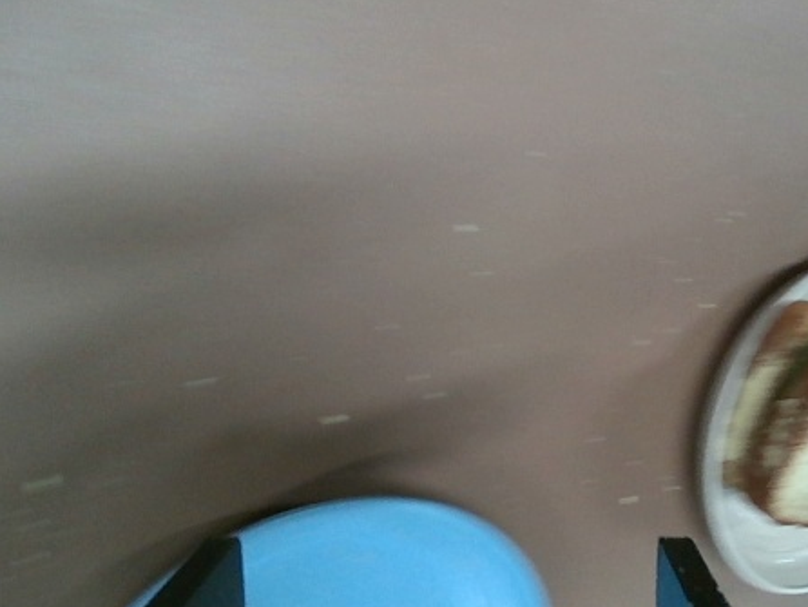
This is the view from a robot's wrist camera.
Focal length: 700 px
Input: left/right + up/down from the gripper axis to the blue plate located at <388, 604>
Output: 3.7 cm to the left / 8.8 cm down.
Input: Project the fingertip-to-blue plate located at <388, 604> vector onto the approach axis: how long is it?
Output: 13.3 cm.
